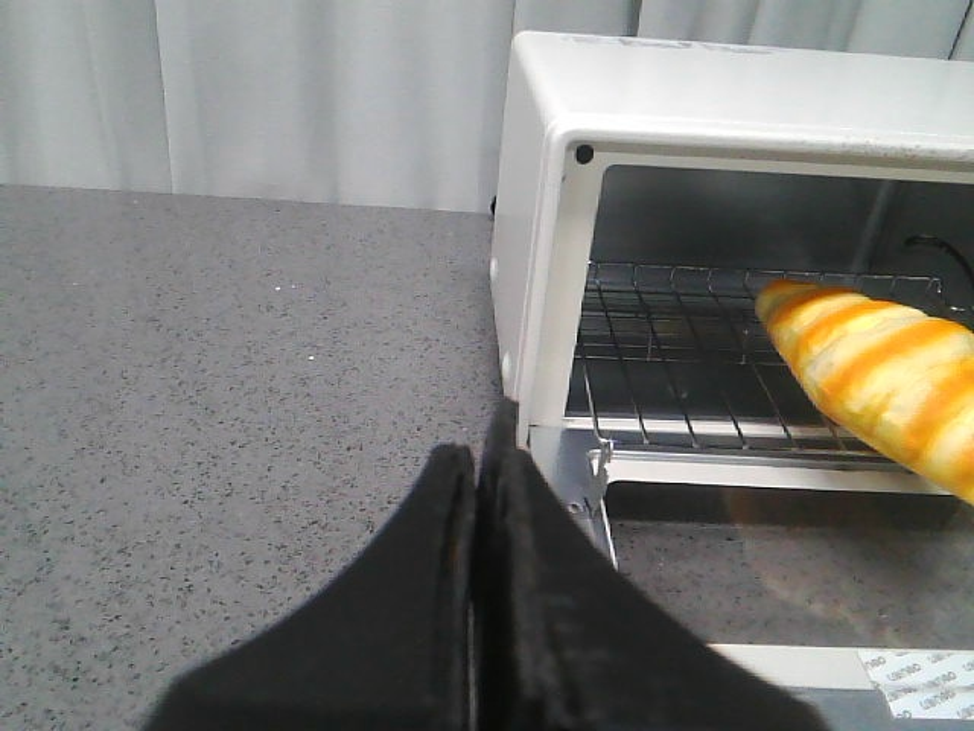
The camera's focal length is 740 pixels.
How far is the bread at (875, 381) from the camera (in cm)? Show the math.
Actual span ≈ 6.6 cm
Edge pixels: (848, 429), (916, 310)
Span in the image = √((916 − 848)² + (429 − 310)²) = 137 px
Depth = focal length × actual span ÷ span in the image = 740 × 6.6 ÷ 137 = 35.6 cm
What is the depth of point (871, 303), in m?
0.36
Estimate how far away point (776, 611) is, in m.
0.35
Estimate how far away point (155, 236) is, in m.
0.65
